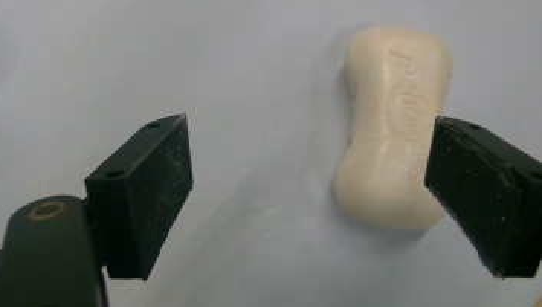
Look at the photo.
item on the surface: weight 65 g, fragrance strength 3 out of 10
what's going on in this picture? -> a cream-coloured bar of soap lies on a plain pale surface between the black jaws of a gripper.
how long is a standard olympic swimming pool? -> 50 metres
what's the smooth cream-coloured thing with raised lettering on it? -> a bar of soap
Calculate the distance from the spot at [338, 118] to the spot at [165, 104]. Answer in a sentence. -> Measured in 3D, the distance from the spot at [338, 118] to the spot at [165, 104] is 88 millimetres.
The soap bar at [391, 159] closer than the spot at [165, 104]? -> Yes
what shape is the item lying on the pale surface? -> long with a narrower middle and rounded ends
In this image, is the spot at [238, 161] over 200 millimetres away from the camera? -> No
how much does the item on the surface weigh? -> it weighs 65 g.
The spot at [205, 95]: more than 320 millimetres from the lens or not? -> No
